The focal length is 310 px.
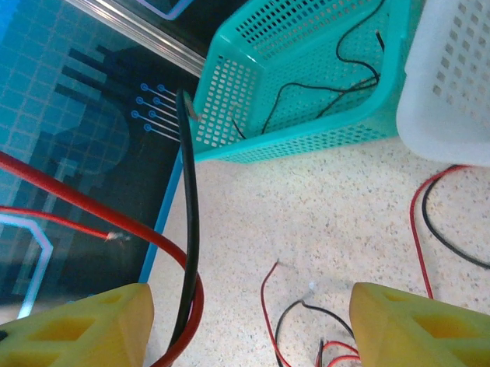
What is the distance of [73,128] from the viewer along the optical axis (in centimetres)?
67.1

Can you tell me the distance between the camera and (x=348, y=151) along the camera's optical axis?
36.1cm

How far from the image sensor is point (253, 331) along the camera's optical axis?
39.2cm

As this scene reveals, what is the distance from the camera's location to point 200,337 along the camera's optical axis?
0.476 metres

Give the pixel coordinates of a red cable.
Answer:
(91, 209)

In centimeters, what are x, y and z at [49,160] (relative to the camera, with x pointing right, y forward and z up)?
(-41.7, 64.6, 5.1)

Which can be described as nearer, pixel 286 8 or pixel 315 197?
pixel 315 197

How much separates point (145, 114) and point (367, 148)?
0.584 meters

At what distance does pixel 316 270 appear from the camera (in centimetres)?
34.6

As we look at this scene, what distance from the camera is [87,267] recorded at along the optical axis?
0.694 m

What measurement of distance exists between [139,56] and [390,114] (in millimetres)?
665

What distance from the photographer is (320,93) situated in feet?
1.404

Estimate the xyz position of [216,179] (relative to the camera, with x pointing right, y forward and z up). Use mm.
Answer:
(-55, 590, 7)

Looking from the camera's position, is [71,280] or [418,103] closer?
[418,103]

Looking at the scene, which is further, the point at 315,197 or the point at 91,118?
the point at 91,118

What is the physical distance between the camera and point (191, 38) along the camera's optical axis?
0.744 m

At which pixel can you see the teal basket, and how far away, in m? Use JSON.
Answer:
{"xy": [253, 113], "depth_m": 0.545}

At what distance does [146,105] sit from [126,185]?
204 mm

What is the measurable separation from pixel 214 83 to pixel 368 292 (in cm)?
49.5
